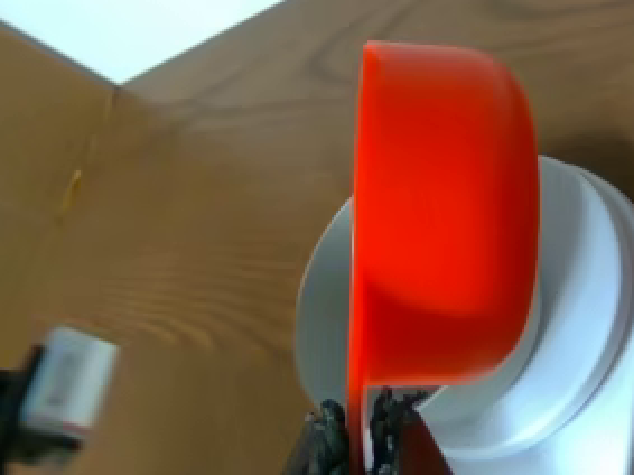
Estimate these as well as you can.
Depth estimate for pixel column 339, row 79, please.
Answer: About 22.7 in
Which of pixel column 614, row 101 and pixel column 180, row 330 is the camera farther from?
Answer: Pixel column 180, row 330
Tell me how far into the scene pixel column 81, row 373 sits, measured from the camera.
Answer: About 10.4 in
From the camera, how far is pixel column 225, row 180?
Answer: About 26.1 in
Please tell me the depth of pixel column 97, row 361 as seen from the camera.
Answer: About 10.5 in
depth of pixel column 113, row 95
Answer: About 41.3 in
Pixel column 81, row 373 is how far from pixel column 180, row 330?
Answer: About 14.0 in
